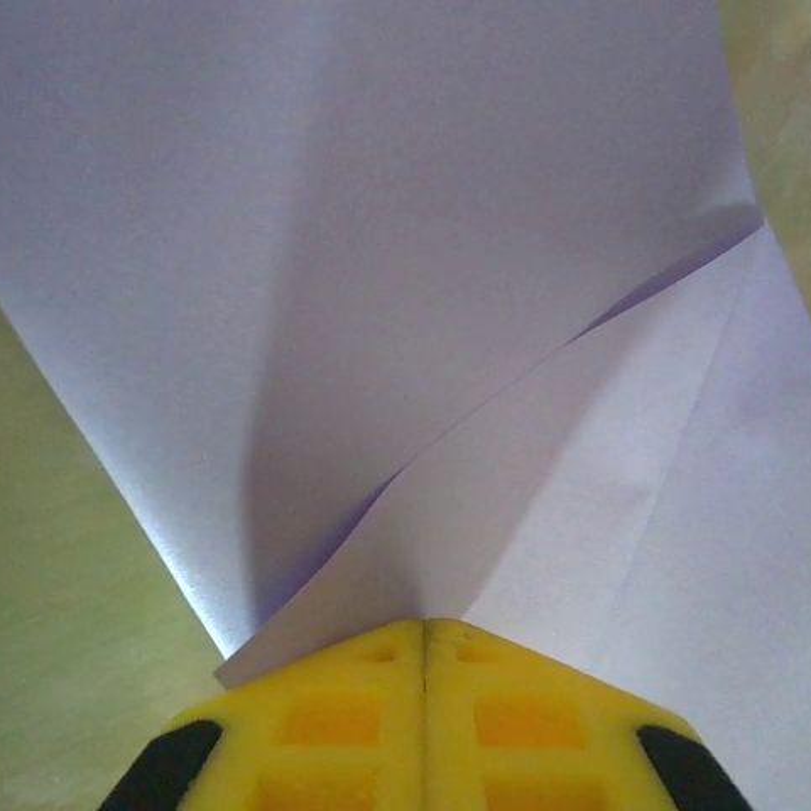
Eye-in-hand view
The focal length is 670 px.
The forward offset of the paper at pixel 386,254 from the gripper's fingertips along the gripper's pointing direction is 0.2 inches.
You point straight at the paper at pixel 386,254 after moving 0.2 inches to the left and 2.0 inches up.
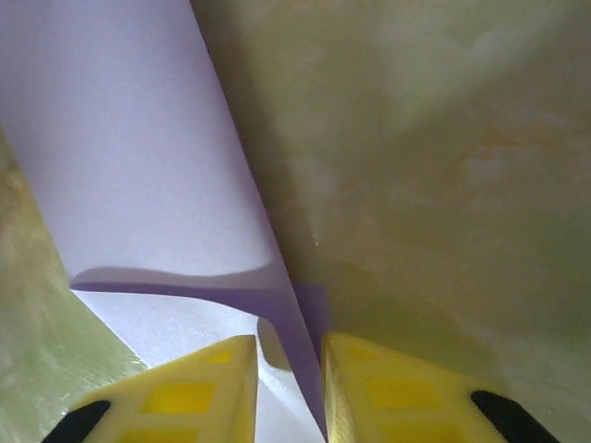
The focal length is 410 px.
The forward offset of the sheet at pixel 121,140 from the gripper's fingertips along the gripper's pointing direction is 1.5 inches.
You point straight at the sheet at pixel 121,140 after moving 1.8 inches to the left and 1.5 inches up.
